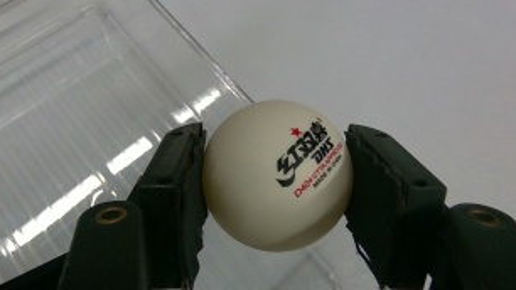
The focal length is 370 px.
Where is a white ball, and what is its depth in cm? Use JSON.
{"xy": [277, 157], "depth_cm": 8.1}
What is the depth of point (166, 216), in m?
0.075
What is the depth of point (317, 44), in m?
0.262
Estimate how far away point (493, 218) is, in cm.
6.8
